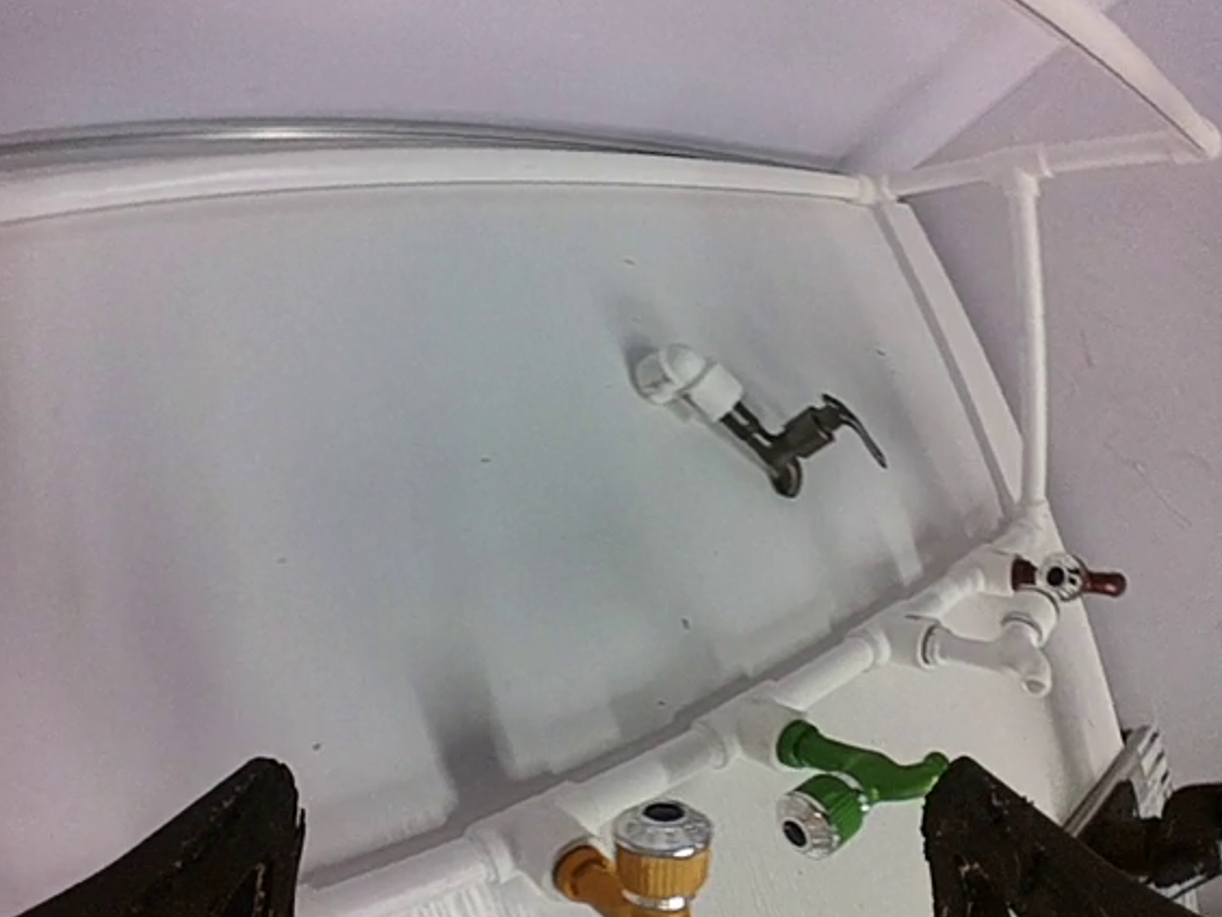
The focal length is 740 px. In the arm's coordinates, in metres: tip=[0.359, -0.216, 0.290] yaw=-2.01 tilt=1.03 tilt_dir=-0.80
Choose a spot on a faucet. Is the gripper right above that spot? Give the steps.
Faucet: pixel (644, 889)
Going straight down, the gripper lands at: (323, 778)
Offset right in the image ≈ 0.101 m
Offset up in the image ≈ -0.036 m
Image right, in the arm's axes = (cos(yaw), sin(yaw)) = (cos(-2.01), sin(-2.01)) = (-0.425, -0.905)
Image up, in the arm's axes = (-sin(yaw), cos(yaw)) = (0.905, -0.425)
Move = offset right · image right + offset up · image up = 0.101 · (-0.425, -0.905) + (-0.036) · (0.905, -0.425) = (-0.076, -0.076) m
Target = tip + move = (0.359, -0.216) + (-0.076, -0.076) = (0.283, -0.292) m
Length of the move = √((-0.076)² + (-0.076)²) = 0.107 m
Lined up (within 0.02 m)? 0.107 ≥ 0.02, so no
